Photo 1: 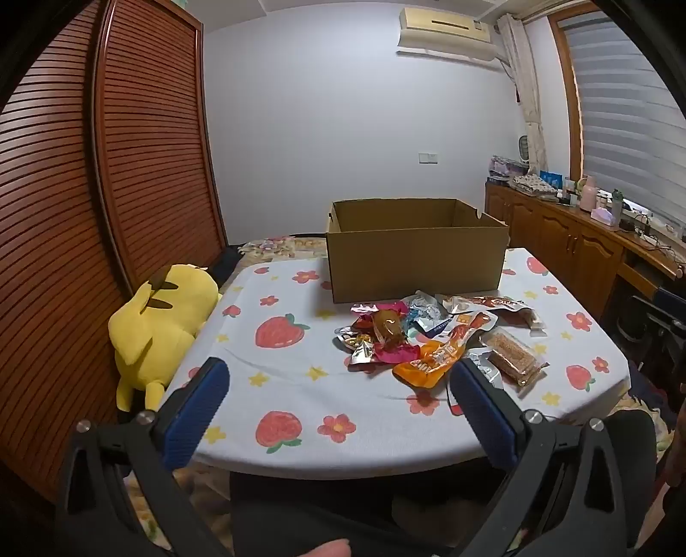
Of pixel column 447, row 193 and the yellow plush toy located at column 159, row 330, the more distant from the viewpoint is pixel column 447, row 193.
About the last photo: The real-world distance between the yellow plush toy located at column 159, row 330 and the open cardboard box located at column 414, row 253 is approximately 60.5cm.
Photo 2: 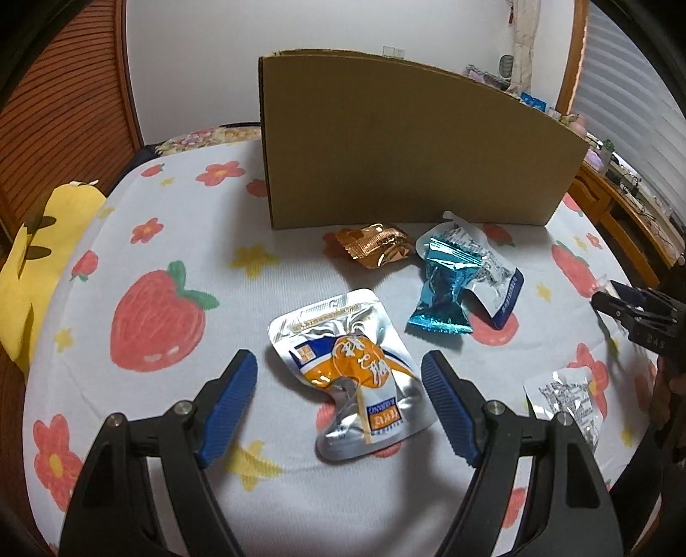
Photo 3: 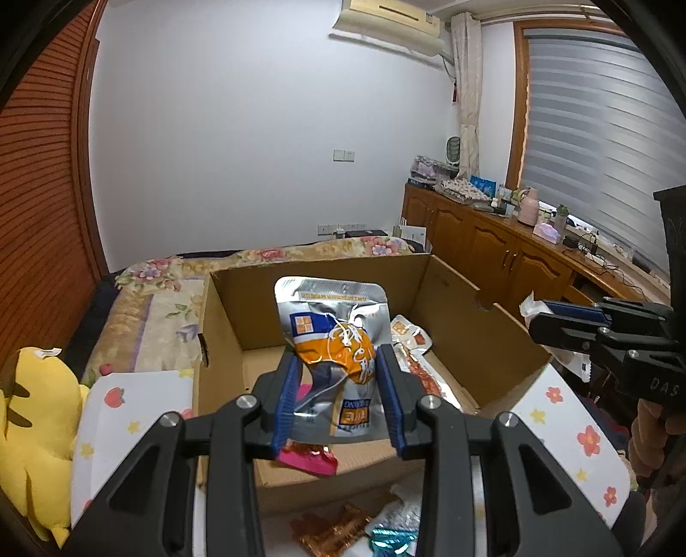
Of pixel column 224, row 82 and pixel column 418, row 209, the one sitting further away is pixel column 418, row 209.
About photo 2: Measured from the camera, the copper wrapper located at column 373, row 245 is 15.8cm away.
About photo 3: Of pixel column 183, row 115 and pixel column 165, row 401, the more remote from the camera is pixel column 183, row 115.
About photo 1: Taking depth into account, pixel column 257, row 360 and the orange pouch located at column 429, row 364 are 21.4cm apart.
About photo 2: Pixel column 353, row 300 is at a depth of 14.4cm.
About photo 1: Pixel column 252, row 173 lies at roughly 201.6cm from the camera.
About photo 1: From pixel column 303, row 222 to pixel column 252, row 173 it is 63.3cm.
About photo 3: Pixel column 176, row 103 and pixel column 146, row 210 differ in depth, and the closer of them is pixel column 176, row 103.
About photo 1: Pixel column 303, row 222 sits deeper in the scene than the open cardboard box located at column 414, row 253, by 186.3cm.
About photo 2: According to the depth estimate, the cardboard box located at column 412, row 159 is 15.5cm from the camera.
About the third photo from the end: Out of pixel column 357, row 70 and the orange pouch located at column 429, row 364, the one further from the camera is pixel column 357, row 70.
